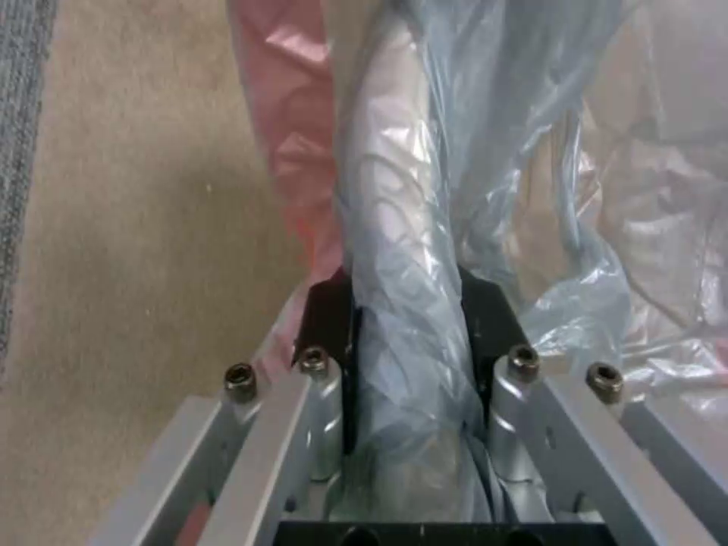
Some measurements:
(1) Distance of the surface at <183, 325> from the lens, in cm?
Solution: 30.6 centimetres
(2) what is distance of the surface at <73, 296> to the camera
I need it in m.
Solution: 0.289 metres
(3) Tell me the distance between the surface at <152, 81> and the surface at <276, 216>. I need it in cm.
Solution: 14.4 centimetres
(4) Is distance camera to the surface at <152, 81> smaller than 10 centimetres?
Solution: No
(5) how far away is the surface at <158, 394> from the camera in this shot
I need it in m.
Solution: 0.292 metres
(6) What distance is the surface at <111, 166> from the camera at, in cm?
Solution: 31.4 centimetres
